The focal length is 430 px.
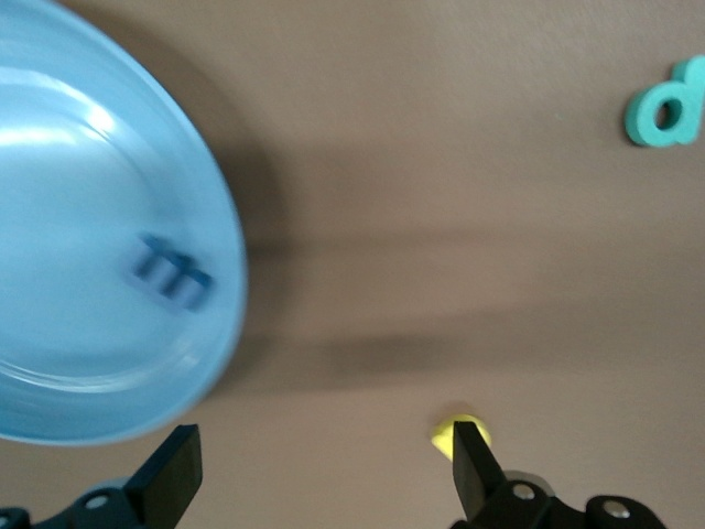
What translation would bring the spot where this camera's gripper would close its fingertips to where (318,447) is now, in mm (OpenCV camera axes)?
(-11, 38, 75)

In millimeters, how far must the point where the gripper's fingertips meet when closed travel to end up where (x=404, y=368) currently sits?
66

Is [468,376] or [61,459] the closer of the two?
[468,376]

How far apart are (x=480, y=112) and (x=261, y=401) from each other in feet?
0.584

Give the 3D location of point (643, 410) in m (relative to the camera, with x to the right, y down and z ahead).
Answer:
(0.153, 0.075, 0.225)

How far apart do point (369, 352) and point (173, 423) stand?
0.390 ft

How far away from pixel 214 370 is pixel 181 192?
0.081 meters

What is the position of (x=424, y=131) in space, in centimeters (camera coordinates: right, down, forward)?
(2.9, -5.7, 17.8)

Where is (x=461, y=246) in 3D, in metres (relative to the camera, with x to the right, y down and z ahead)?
(0.048, -0.011, 0.195)

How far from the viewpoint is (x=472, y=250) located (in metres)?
0.196

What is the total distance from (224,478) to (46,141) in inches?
7.82

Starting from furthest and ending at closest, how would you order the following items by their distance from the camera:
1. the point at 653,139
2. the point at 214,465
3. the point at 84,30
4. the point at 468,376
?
the point at 214,465
the point at 468,376
the point at 653,139
the point at 84,30

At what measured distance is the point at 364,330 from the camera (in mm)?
212

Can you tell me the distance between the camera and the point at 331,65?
170 millimetres

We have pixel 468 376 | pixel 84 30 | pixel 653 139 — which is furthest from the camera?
pixel 468 376

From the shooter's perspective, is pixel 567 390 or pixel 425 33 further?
pixel 567 390

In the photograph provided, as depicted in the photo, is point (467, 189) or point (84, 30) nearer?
point (84, 30)

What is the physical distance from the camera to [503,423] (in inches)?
9.07

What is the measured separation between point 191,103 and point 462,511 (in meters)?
0.264

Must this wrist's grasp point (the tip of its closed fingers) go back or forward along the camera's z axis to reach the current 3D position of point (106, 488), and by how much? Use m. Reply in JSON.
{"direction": "back", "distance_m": 0.056}

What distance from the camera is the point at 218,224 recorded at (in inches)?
7.19

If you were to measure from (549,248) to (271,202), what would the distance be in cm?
12.7

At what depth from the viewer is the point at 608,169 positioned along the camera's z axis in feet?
0.595

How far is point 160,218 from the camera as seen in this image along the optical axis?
188 mm

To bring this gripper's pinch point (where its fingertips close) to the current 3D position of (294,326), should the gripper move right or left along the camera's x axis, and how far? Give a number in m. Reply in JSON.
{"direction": "left", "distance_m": 0.020}

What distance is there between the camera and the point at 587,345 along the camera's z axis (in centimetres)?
21.2

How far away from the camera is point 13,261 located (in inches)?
7.80
